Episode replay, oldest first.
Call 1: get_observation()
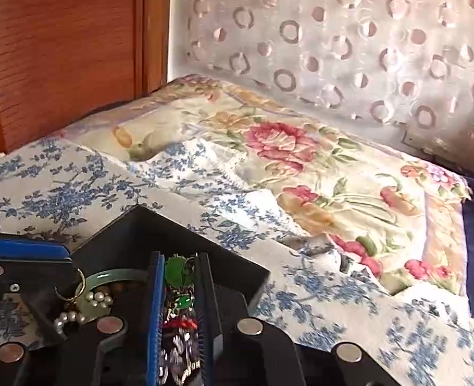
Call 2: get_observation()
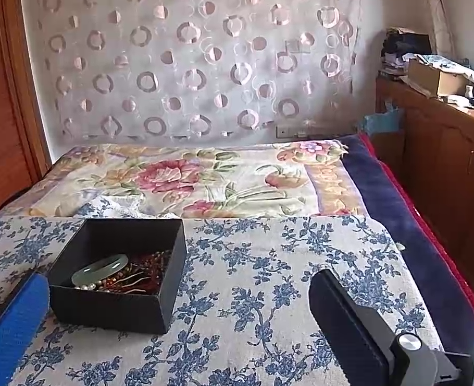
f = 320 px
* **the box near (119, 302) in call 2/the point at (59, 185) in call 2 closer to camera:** the box near (119, 302) in call 2
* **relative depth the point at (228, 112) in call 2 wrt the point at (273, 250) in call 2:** 1.77 m
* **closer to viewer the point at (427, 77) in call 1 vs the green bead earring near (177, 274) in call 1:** the green bead earring near (177, 274) in call 1
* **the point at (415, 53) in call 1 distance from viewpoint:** 1.55 m
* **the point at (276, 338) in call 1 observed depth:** 0.08 m
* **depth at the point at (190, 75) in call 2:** 2.04 m
